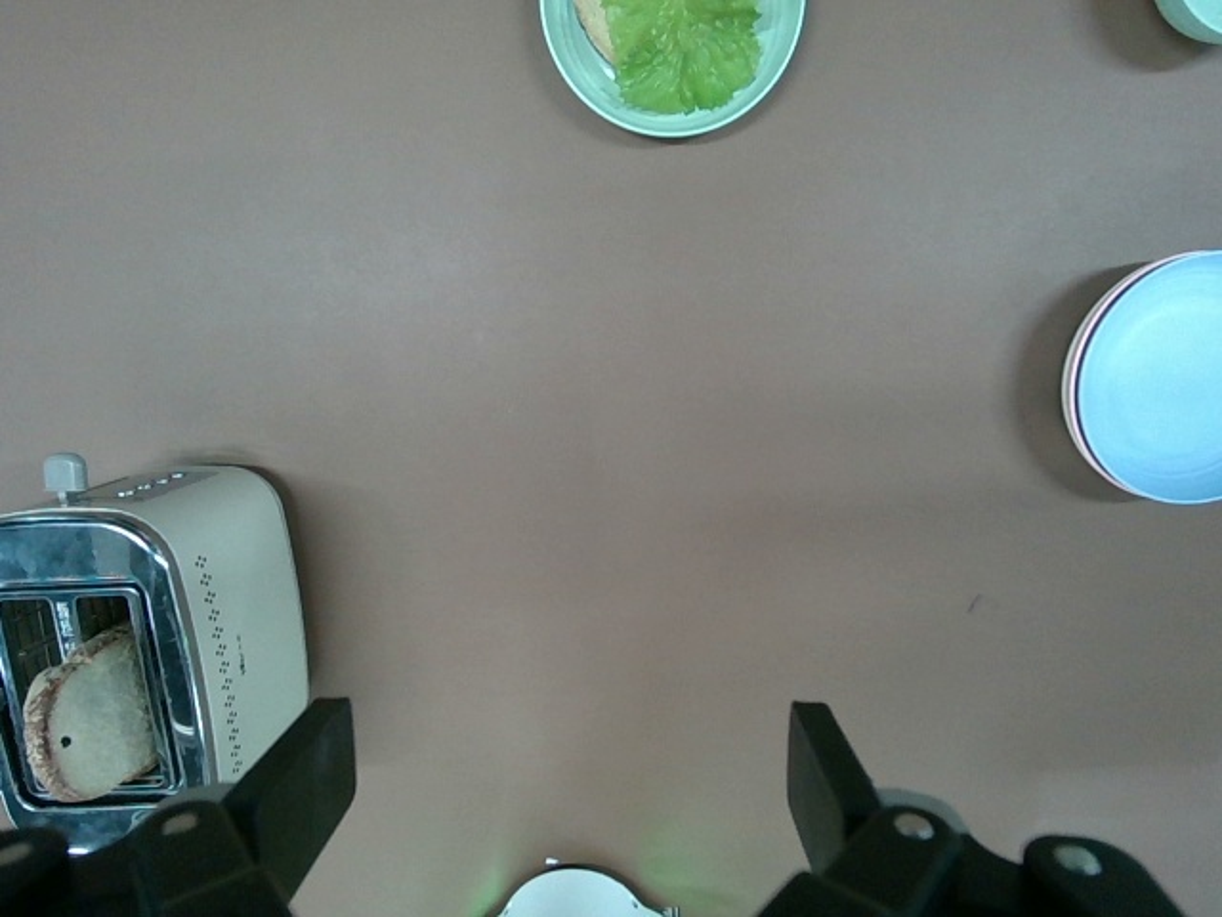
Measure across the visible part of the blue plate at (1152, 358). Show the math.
True size ≈ 18.0 cm
Opposite edges: (1149, 272), (1149, 497)
Apparent size = 497 − 272 = 225 px
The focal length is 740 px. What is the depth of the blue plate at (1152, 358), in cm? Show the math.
Depth = focal length × true size ÷ apparent size = 740 × 18.0 ÷ 225 = 59.2 cm
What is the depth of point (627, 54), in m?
0.55
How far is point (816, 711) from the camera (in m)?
0.14
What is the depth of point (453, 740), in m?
0.69
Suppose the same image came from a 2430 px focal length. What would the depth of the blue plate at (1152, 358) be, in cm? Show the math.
Depth = focal length × true size ÷ apparent size = 2430 × 18.0 ÷ 225 = 194.4 cm
